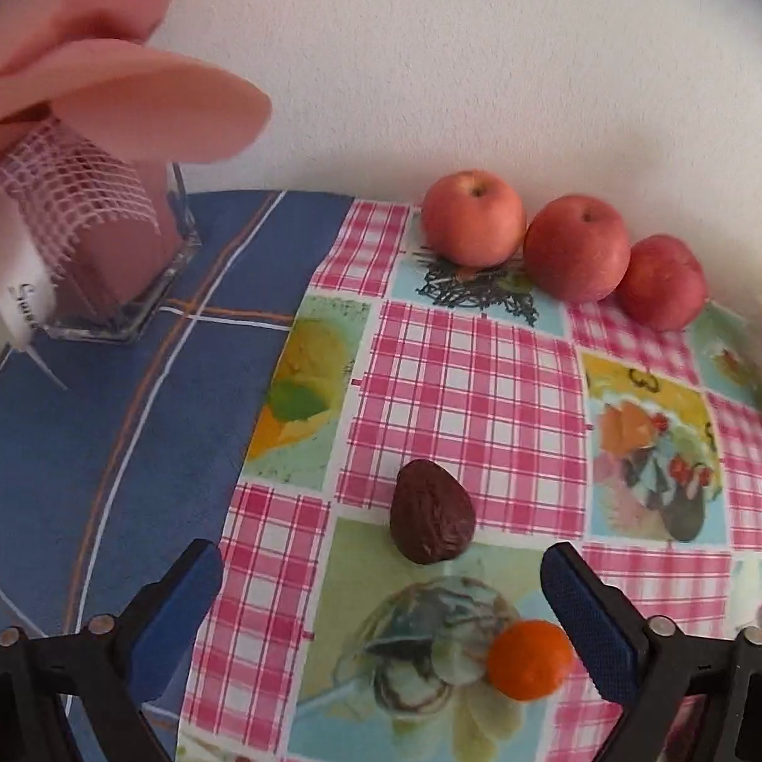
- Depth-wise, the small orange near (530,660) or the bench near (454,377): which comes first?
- The small orange.
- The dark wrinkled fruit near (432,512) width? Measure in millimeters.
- 35 millimeters.
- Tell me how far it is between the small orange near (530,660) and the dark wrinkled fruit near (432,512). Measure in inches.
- 2.8 inches.
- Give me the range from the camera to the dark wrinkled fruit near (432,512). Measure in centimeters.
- 14.2 centimeters.
